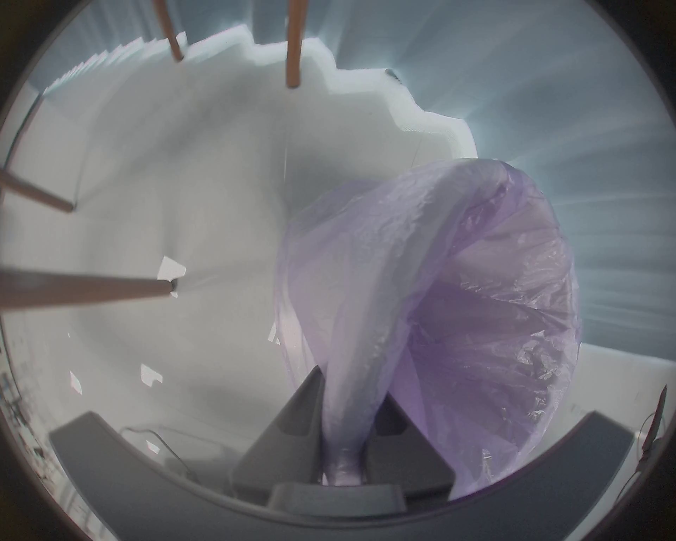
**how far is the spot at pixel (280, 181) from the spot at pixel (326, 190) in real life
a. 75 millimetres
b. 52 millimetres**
a. 75 millimetres

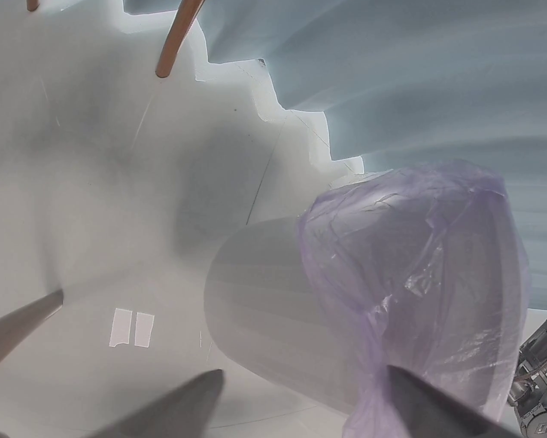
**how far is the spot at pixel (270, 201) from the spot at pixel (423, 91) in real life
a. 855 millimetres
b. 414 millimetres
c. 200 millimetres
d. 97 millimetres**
b. 414 millimetres

